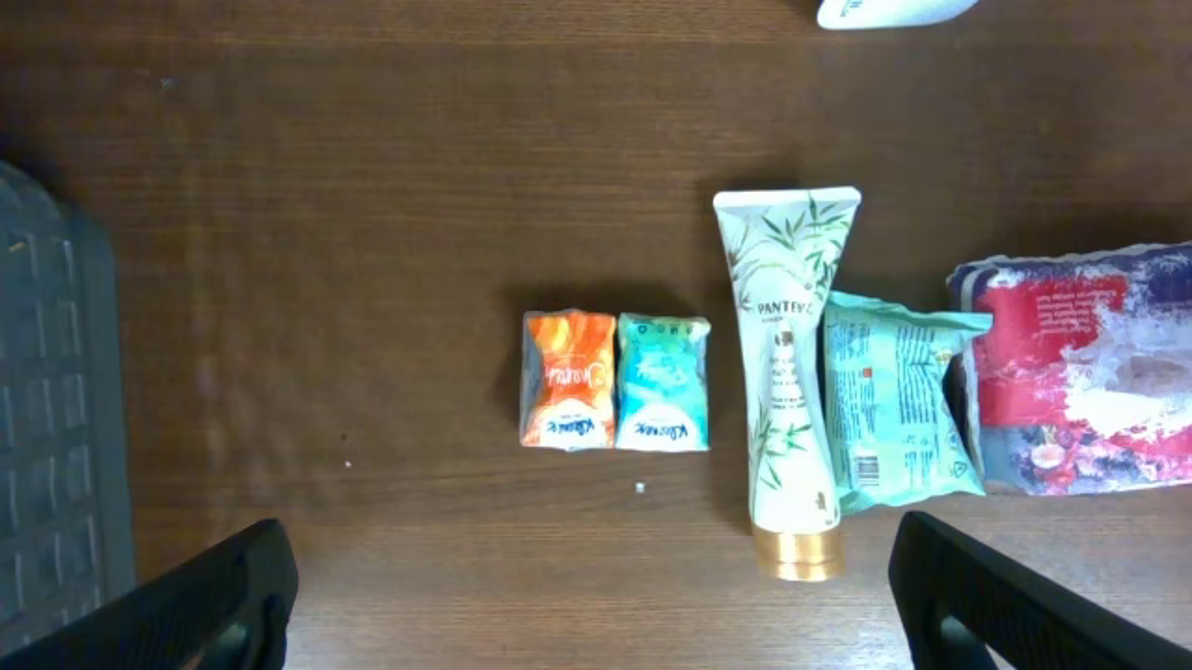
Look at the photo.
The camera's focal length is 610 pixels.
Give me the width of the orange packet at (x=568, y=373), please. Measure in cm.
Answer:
approx. 5.0 cm
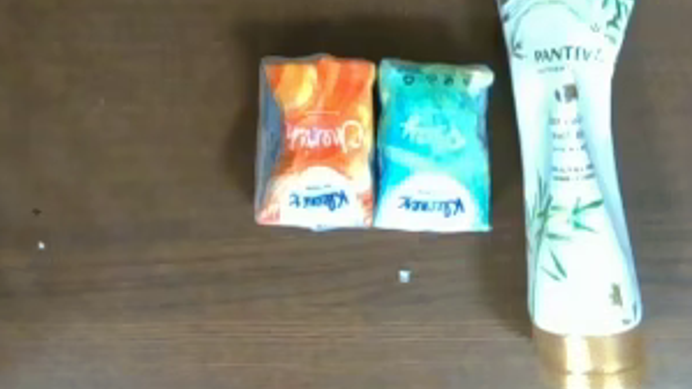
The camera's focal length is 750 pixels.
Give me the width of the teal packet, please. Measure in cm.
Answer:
approx. 4.7 cm
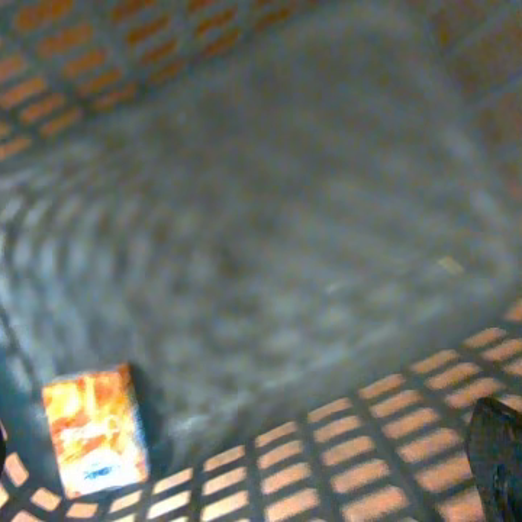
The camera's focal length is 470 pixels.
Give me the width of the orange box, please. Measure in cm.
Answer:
approx. 5.5 cm
